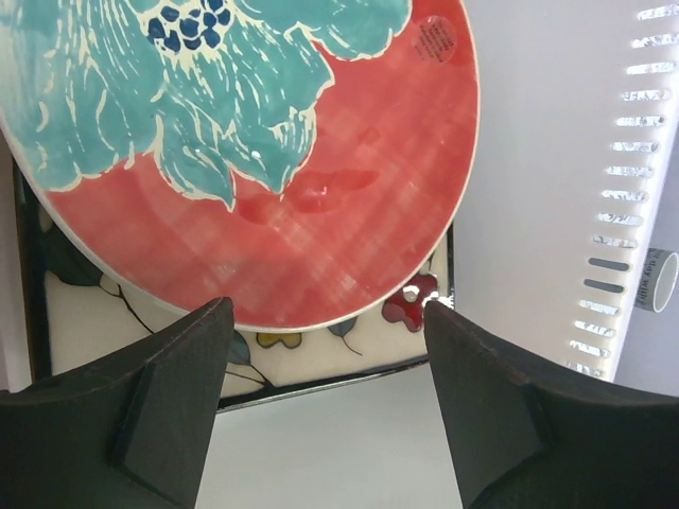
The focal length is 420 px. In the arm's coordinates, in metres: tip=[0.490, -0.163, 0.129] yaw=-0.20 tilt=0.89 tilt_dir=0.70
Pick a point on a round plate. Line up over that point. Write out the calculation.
Round plate: at (260, 153)
Going straight down, the gripper lands at: (266, 280)
Offset right in the picture ≈ 0.007 m
Offset up in the picture ≈ 0.056 m
Picture right, in the arm's axes = (cos(yaw), sin(yaw)) = (cos(-0.20), sin(-0.20)) = (0.980, -0.199)
Picture up, in the arm's axes = (-sin(yaw), cos(yaw)) = (0.199, 0.980)
Move = offset right · picture right + offset up · picture up = 0.007 · (0.980, -0.199) + 0.056 · (0.199, 0.980) = (0.018, 0.053) m
New position = tip + move = (0.490, -0.163) + (0.018, 0.053) = (0.508, -0.110) m
Distance to move = √(0.018² + 0.053²) = 0.056 m
Lined up already (within 0.02 m)? 0.056 ≥ 0.02, so no
